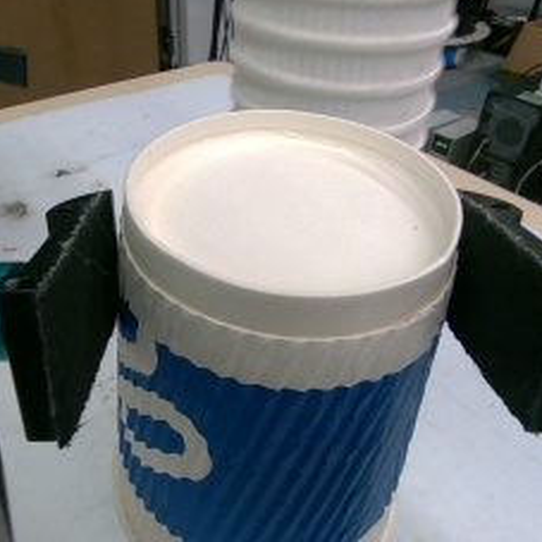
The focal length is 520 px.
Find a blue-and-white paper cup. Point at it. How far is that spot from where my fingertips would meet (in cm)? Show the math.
Where the fingertips would meet: pixel (276, 294), depth ~ 11.2 cm
Blue-and-white paper cup: pixel (290, 225), depth ~ 9.0 cm
Ahead = object depth - fingertip depth = 9.0 - 11.2 = -2.2 cm
Right of the fingertips ~ 0.1 cm
Down from the fingertips ~ -1.4 cm
Distance = sqrt(ahead**2 + right**2 + down**2) = sqrt((-2.2)**2 + 0.1**2 + (-1.4)**2) = 2.6 cm
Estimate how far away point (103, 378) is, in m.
0.297
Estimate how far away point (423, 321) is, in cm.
8.3
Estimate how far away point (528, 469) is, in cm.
26.0
